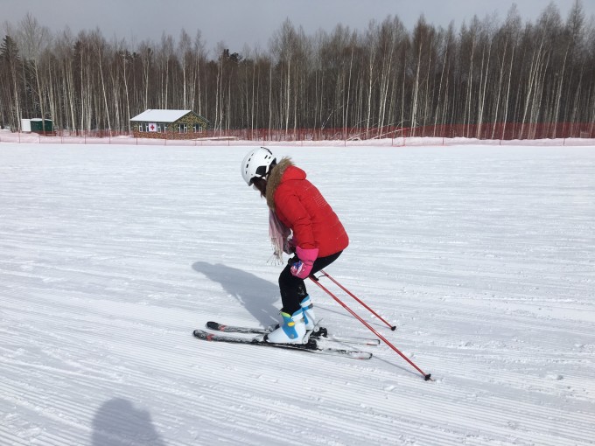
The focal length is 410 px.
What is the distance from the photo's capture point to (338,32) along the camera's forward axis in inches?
1998

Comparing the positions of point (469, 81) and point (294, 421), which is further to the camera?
point (469, 81)

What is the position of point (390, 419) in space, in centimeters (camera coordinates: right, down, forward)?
(56, 117, 247)

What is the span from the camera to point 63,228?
7293mm

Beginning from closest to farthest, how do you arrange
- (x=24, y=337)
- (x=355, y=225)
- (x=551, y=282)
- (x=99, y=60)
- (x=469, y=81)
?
1. (x=24, y=337)
2. (x=551, y=282)
3. (x=355, y=225)
4. (x=469, y=81)
5. (x=99, y=60)

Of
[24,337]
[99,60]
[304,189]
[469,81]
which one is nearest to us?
[304,189]

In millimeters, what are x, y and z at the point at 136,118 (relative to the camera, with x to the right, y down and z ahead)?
(-17911, -11664, 46125)

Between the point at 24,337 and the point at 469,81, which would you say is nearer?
the point at 24,337

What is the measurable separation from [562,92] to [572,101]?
2301 millimetres

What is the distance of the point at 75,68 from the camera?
50.4m

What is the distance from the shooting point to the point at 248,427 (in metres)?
2.43

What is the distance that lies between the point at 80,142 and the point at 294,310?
128 feet

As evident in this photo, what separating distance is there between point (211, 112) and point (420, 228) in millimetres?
52086

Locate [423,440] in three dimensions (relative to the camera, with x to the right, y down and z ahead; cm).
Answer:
(71, 122, 231)

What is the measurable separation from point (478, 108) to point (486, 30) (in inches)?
314

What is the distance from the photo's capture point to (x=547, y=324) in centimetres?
362

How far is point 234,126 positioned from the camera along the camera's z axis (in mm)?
55281

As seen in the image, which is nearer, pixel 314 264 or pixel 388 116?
pixel 314 264

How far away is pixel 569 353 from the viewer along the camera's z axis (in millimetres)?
3154

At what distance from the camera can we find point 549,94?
1715 inches

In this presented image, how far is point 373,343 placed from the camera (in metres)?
3.34

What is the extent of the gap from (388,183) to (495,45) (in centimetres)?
3921

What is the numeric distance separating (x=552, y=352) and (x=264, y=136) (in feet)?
132
